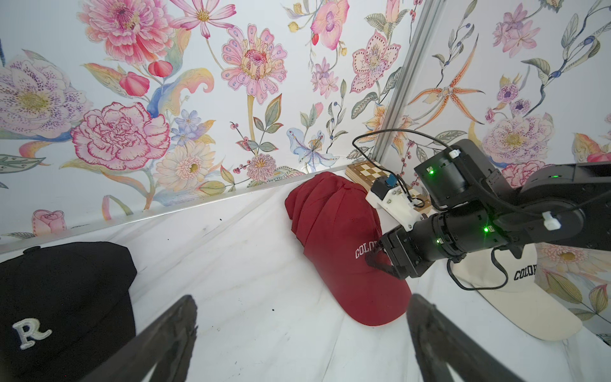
Q: lateral offset of the red cap at (x=336, y=220) from the end effector's fingertips. Report lengths in centimeters. Answer in a sentence.
For the fingers to line up with the red cap at (x=336, y=220), the hand should shift 6.0 centimeters right.
Relative to the gripper, how far over to the left or right is the black cap at (x=64, y=285)? Report lengths in centimeters. Answer in a sentence.
The lateral offset of the black cap at (x=64, y=285) from the gripper fingertips is 30.7 centimeters left.
In the direction the fingers point, how far is the red cap at (x=336, y=220) ahead of the jaws? Report lengths in centimeters. Answer in a sentence.
Moving straight along its axis, the tool tip reaches the level of the red cap at (x=336, y=220) after 25.1 centimeters.
What's the approach-axis offset to the black cap at (x=64, y=285) from the fingertips? Report lengths in centimeters. Answer in a sentence.
The remaining forward travel before the fingers are even with the black cap at (x=64, y=285) is 13.0 centimeters.
